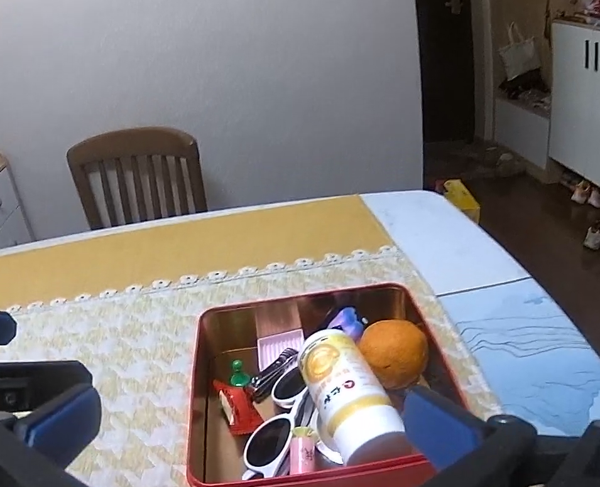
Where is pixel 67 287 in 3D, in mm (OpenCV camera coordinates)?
(-310, 56, 571)

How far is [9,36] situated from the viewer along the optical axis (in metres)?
1.07

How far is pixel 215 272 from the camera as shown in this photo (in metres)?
0.57

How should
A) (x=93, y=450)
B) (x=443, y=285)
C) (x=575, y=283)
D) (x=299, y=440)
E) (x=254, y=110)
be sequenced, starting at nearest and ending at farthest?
1. (x=299, y=440)
2. (x=93, y=450)
3. (x=443, y=285)
4. (x=254, y=110)
5. (x=575, y=283)

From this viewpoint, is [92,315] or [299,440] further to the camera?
[92,315]

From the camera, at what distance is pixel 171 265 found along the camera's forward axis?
593 mm

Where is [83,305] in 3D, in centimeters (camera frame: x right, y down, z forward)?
(-26.7, 7.4, 53.2)

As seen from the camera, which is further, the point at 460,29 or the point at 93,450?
the point at 460,29

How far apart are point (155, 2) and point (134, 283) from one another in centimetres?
93.6

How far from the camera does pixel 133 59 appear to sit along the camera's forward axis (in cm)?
119.1

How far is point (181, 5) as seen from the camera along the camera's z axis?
1150mm

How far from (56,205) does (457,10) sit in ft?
9.04

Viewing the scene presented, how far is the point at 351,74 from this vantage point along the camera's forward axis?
4.363 feet

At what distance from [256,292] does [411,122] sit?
1090mm

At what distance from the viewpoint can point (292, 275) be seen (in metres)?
0.55

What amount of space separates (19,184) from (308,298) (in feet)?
4.14

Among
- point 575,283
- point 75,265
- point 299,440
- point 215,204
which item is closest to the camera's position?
point 299,440

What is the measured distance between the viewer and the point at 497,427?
85mm

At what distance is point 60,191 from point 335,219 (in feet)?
3.39

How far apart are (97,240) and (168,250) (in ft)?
0.48

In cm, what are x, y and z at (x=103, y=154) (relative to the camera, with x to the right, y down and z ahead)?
(-55.4, -26.2, 124.0)

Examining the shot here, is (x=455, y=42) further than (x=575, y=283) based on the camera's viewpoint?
Yes

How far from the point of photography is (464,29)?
2.83m
